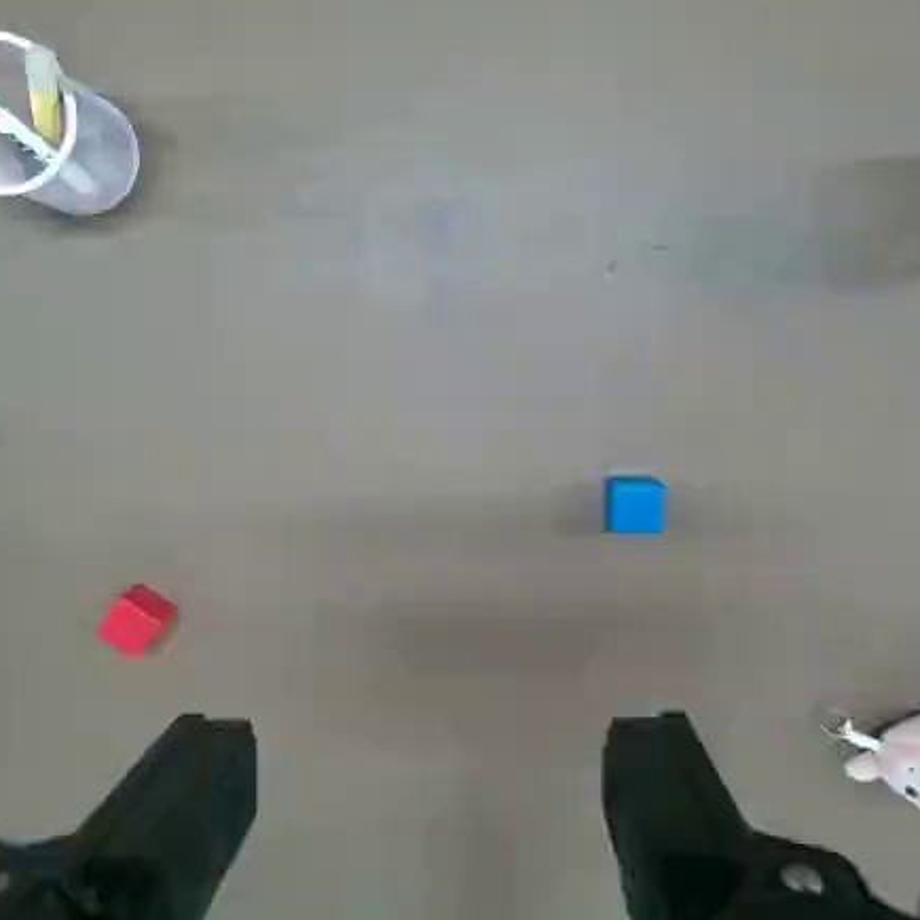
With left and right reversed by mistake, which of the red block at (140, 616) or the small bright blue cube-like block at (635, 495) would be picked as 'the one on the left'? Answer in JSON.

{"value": "the small bright blue cube-like block"}

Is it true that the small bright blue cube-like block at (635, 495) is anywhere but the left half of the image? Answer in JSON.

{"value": "yes"}

